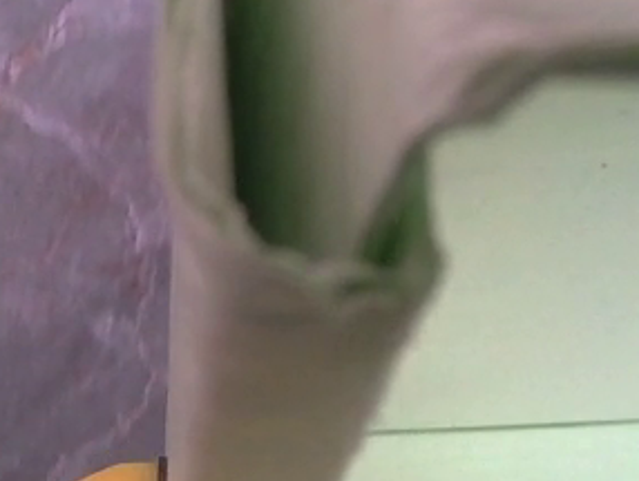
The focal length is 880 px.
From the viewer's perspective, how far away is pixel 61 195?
149mm

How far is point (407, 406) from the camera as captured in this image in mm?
128

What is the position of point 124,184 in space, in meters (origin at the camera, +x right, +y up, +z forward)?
(-0.035, 0.010, 0.153)

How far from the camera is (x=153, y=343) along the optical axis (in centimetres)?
13.9

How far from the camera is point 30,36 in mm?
165

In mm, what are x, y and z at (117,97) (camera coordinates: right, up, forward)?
(-38, 27, 162)

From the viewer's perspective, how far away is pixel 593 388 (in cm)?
12.9

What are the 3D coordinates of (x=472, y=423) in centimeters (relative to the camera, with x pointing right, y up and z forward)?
(2.2, -2.6, 13.4)

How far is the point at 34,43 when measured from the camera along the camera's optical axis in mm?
164

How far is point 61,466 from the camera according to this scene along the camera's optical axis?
0.13m

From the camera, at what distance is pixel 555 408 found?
0.13m

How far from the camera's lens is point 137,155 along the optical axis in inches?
6.16
